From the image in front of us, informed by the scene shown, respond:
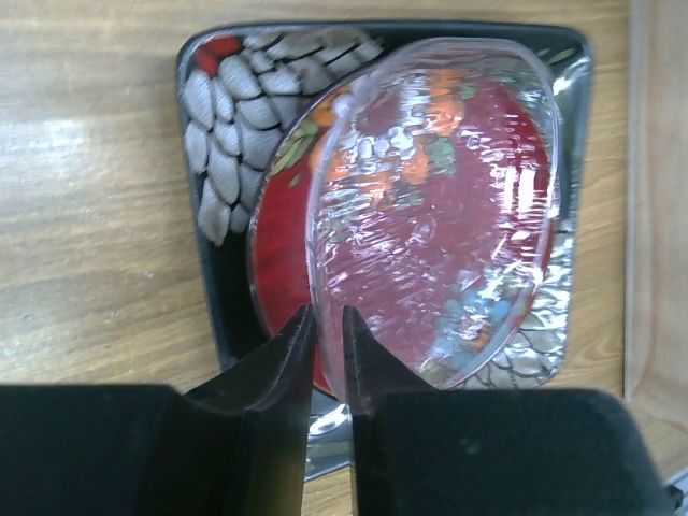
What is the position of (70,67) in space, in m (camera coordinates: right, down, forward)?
(-0.095, -0.067, 0.143)

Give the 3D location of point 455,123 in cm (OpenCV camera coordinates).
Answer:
(4.8, -6.2, 18.5)

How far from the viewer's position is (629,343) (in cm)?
31.8

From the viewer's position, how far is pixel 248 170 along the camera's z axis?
0.159 metres

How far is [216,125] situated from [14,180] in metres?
0.073

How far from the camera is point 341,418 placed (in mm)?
205

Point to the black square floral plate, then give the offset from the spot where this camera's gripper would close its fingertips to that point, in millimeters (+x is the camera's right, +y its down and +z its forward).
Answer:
(219, 129), offset (-38, -65, -3)

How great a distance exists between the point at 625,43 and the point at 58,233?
0.308 meters

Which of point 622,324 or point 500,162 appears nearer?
point 500,162

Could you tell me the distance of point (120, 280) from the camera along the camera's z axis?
6.58 inches

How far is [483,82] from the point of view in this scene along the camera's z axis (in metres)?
0.180

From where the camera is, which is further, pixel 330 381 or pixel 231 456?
pixel 330 381

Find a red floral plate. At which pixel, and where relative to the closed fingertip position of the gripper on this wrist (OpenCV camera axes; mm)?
[282, 269], offset (-18, -16, 13)

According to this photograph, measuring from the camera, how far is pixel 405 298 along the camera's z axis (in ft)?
0.652

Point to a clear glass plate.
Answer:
(441, 204)

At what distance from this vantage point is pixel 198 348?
187 mm

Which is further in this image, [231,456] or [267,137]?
[267,137]

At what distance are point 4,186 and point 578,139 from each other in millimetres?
248

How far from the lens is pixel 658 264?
0.911 feet

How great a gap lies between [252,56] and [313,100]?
0.087 ft
